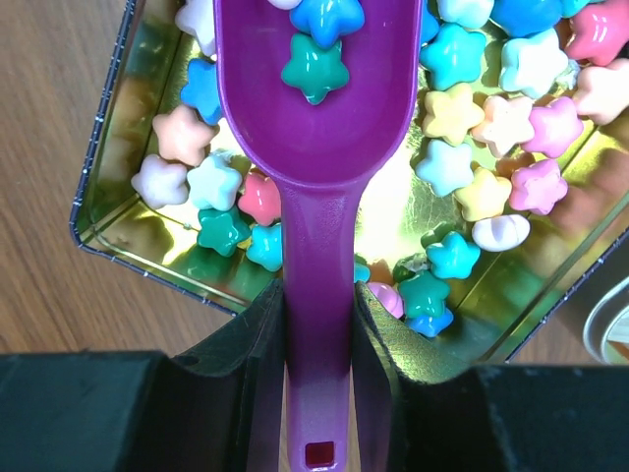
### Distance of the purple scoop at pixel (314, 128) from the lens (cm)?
12.5 centimeters.

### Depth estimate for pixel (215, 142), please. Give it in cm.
16.0 centimeters.

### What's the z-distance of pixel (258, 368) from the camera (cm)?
7.3 centimeters.

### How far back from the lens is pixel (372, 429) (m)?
0.077 meters.

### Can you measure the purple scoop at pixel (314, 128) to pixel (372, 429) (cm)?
8.9 centimeters.

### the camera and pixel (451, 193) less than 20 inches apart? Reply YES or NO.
YES.

